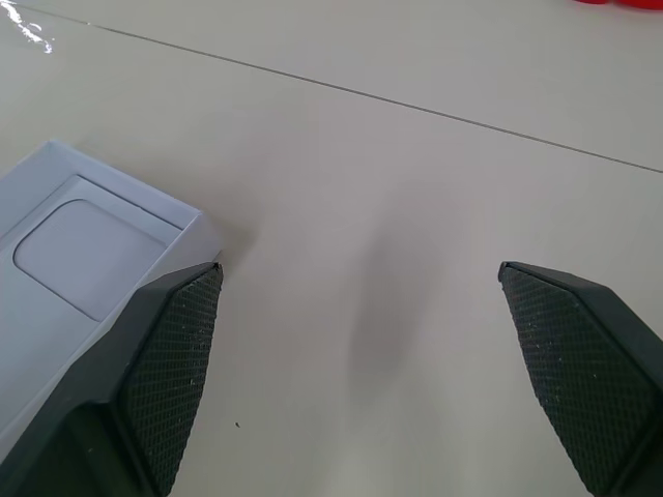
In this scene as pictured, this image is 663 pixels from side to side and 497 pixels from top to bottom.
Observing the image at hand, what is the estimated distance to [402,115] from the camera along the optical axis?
0.729ft

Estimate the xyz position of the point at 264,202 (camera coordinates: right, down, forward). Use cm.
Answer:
(-2.9, -2.2, 19.5)

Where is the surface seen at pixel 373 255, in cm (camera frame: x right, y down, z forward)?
(2.0, 0.3, 17.3)

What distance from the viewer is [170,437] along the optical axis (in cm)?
6.8

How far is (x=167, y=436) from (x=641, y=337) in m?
0.078

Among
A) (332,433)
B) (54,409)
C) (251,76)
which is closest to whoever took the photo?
(54,409)

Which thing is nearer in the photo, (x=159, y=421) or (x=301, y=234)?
(x=159, y=421)

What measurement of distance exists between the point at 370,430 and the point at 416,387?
0.070 ft

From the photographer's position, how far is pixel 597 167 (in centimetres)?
19.1

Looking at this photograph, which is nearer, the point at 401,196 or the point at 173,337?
the point at 173,337

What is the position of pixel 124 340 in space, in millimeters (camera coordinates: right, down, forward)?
(-31, 14, 63)

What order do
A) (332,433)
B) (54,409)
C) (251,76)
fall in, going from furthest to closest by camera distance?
(251,76)
(332,433)
(54,409)

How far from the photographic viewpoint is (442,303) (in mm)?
157

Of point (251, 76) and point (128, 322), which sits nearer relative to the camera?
point (128, 322)

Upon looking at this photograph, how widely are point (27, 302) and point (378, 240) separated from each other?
0.155 m

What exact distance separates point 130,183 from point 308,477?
145mm

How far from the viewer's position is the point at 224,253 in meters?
0.179

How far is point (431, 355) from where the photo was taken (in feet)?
0.481

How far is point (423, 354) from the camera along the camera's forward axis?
14.7cm

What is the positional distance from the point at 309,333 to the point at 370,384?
0.029 m

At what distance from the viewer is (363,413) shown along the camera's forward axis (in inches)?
5.46

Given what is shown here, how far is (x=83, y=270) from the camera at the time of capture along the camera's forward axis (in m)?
0.183

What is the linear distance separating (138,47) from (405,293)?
262 mm
